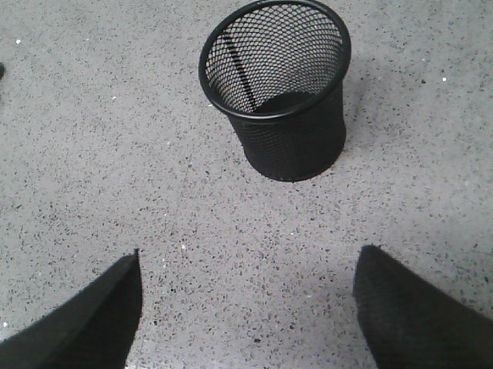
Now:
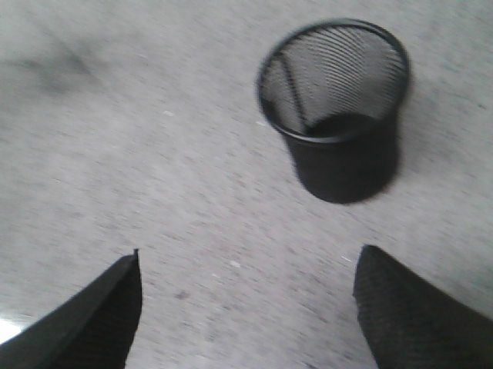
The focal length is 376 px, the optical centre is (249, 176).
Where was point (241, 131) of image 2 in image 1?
[189, 114]
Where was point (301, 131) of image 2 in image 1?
[248, 110]
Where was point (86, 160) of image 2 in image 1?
[28, 149]
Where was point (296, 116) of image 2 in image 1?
[243, 97]
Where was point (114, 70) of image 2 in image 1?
[57, 55]
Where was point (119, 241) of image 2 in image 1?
[61, 232]
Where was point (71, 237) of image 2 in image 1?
[11, 230]
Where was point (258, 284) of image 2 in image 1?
[207, 265]
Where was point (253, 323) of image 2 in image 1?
[202, 305]
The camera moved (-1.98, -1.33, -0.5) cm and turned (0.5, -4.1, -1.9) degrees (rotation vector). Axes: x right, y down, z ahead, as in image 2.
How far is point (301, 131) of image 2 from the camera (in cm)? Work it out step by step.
Match in image 1: (248, 110)
Lens distortion: small
Corrected for the turn = (248, 110) rotated by (-0.5, 4.1, 1.9) degrees = (277, 114)
Disparity in x = 277 - 301 = -24 px
Pixels from centre = 277 - 249 = 28 px
Depth = (focal length × move right - pixels from centre × move ahead) / disparity = (376 × (-1.98) - 28 × (-0.5)) / (-24) = (-744.48 - (-14)) / (-24) = -730.48 / (-24) = 30.4 cm
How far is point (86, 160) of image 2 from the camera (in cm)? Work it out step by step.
Match in image 1: (28, 149)
Lens distortion: small
Corrected for the turn = (28, 149) rotated by (-0.5, 4.1, 1.9) degrees = (64, 147)
Disparity in x = 64 - 86 = -22 px
Pixels from centre = 64 - 249 = -185 px
Depth = (focal length × move right - pixels from centre × move ahead) / disparity = (376 × (-1.98) - (-185) × (-0.5)) / (-22) = (-744.48 - 92.5) / (-22) = -836.98 / (-22) = 38.0 cm
